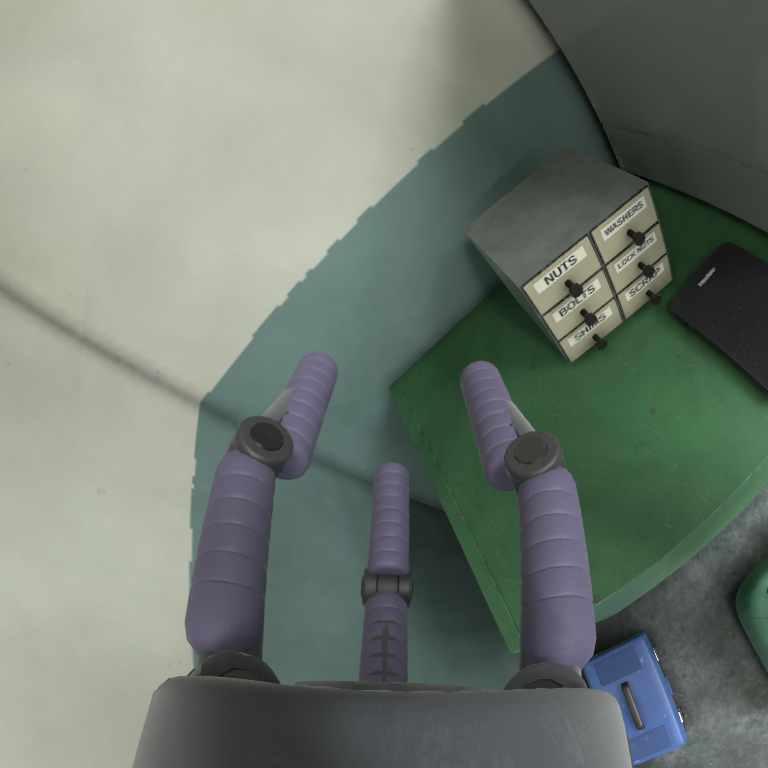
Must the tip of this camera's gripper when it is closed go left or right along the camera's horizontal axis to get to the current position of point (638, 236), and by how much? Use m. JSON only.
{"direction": "right", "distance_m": 0.302}

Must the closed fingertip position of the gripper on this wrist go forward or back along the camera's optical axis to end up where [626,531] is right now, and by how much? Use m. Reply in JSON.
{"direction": "forward", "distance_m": 0.248}

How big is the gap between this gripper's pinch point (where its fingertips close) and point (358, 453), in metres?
0.802

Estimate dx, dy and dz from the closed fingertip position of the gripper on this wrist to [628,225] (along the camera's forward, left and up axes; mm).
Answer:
(254, -299, 212)

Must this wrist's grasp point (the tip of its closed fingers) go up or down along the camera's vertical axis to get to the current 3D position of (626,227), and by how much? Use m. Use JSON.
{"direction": "up", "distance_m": 0.209}

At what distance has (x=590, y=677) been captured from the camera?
29.93 inches

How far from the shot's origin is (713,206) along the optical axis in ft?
1.434

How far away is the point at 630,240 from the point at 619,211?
0.051m

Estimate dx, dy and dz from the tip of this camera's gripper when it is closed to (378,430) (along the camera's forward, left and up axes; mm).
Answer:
(754, 17, -92)

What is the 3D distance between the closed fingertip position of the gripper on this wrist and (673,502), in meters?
0.422

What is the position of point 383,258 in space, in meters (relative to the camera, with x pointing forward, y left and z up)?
(0.627, 0.001, 0.212)

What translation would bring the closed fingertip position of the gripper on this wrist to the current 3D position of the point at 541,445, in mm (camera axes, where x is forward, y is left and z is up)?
(-48, -31, 2)

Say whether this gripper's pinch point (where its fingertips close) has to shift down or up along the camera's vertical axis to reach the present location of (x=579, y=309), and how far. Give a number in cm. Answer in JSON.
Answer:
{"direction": "up", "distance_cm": 11.5}

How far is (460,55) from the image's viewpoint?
432 millimetres

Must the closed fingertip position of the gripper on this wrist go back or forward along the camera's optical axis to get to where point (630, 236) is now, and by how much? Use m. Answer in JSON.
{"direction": "forward", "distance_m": 0.257}

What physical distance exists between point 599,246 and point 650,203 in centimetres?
9.7

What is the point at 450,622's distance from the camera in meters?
0.777

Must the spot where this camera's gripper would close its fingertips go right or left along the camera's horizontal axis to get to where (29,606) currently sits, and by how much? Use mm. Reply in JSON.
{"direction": "left", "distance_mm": 372}

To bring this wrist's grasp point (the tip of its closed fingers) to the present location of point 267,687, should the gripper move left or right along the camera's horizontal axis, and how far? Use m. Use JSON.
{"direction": "left", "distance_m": 0.016}
